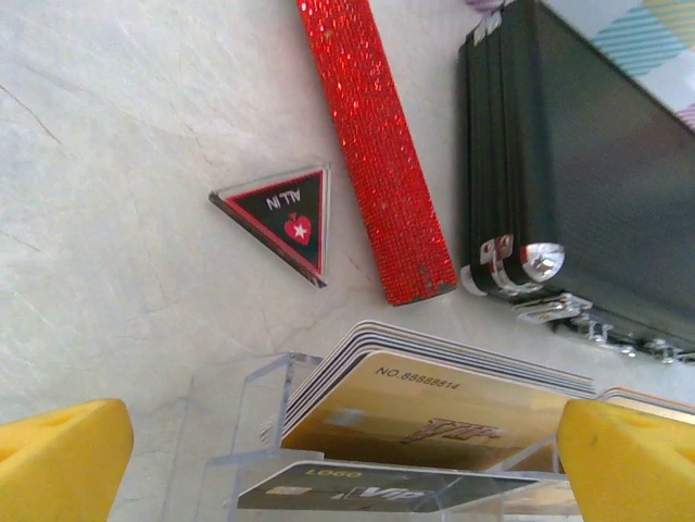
<question>Give me the depth of point [248, 327]. In m, please. Leave out the unit.</question>
<answer>0.196</answer>
<question>Give me the depth of point [563, 114]. In m, please. Leave out the unit.</question>
<answer>0.261</answer>
<question>Give me the depth of point [37, 347]. In m, please. Leave out the unit.</question>
<answer>0.154</answer>
<question>Give me the depth of point [321, 293]. In m, please. Leave out the unit.</question>
<answer>0.221</answer>
<question>Give me the depth of point [276, 231]. In m, please. Leave out the unit.</question>
<answer>0.208</answer>
